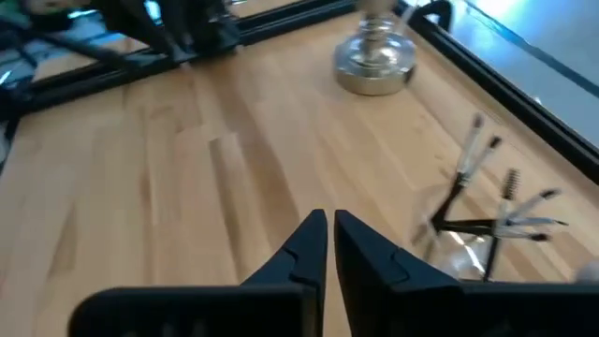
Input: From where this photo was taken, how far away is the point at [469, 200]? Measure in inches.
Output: Roughly 13.4 inches from the viewpoint.
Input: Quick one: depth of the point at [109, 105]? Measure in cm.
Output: 53.2 centimetres from the camera.
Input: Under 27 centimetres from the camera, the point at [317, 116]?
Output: No.
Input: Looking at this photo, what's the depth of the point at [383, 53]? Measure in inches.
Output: It's about 17.5 inches away.
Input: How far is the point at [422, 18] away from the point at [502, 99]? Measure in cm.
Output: Best guess: 21.5 centimetres.
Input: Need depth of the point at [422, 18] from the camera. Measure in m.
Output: It's 0.532 metres away.
